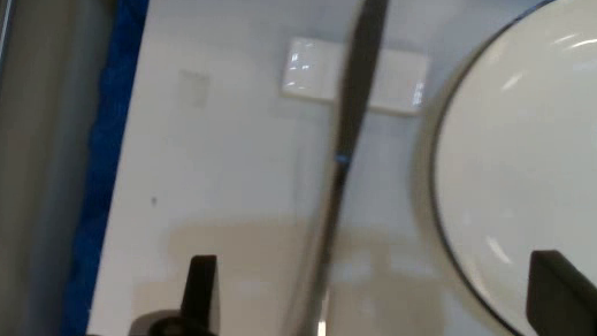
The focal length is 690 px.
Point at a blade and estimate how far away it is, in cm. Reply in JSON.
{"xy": [360, 66], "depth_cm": 35.4}
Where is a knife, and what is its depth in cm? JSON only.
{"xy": [306, 317], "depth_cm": 37.7}
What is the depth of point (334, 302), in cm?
37.5
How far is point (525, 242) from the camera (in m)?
0.347
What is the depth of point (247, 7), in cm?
39.3
